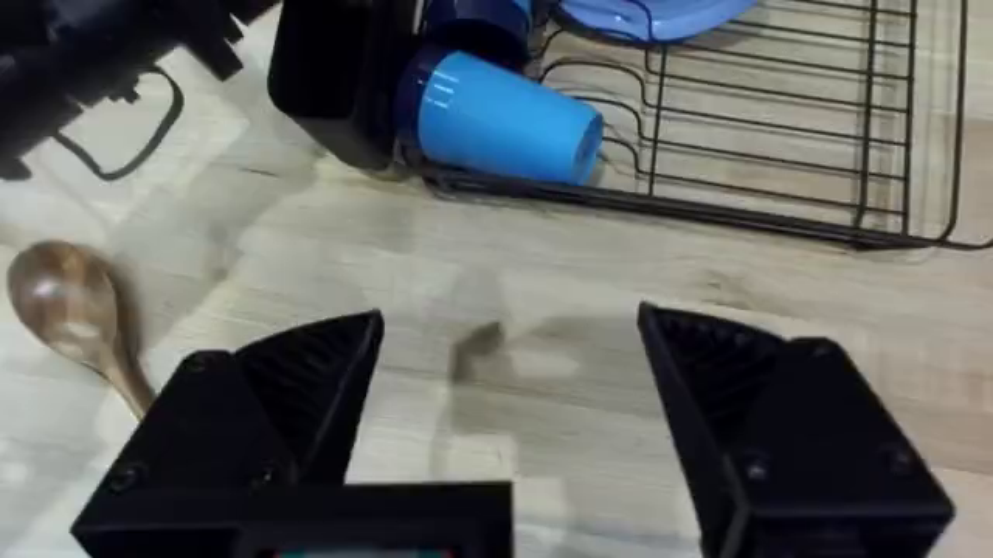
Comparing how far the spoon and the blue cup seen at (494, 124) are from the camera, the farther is the spoon.
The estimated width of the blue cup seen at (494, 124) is 62 mm.
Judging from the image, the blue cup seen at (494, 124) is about 133 mm long.
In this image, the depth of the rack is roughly 447 mm.
